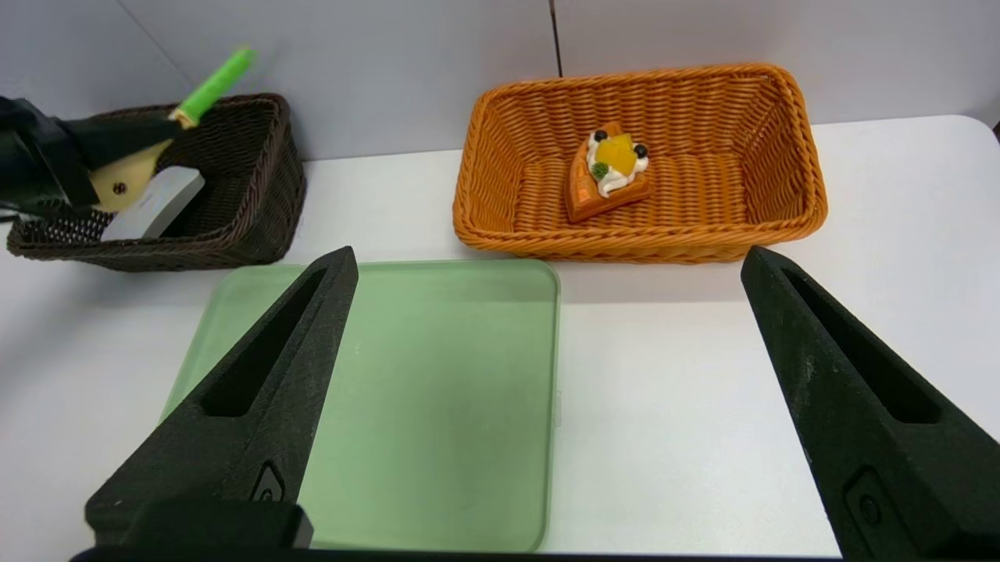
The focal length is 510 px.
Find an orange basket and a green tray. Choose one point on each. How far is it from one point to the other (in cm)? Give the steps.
Orange basket: pixel (716, 119), depth ≈ 49.3 cm
Green tray: pixel (425, 481), depth ≈ 41.6 cm
Difference in the image plane ≈ 42.3 cm
Depth difference = 49.3 - 41.6 = 7.7 cm
Distance = √(difference in the image plane² + depth difference²) = √(42.3² + 7.7²) = 43.0 cm
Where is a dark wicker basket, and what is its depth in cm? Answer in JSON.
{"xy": [230, 231], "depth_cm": 46.8}
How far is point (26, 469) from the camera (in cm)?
50.3
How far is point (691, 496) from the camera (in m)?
0.373
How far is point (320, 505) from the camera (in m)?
0.424
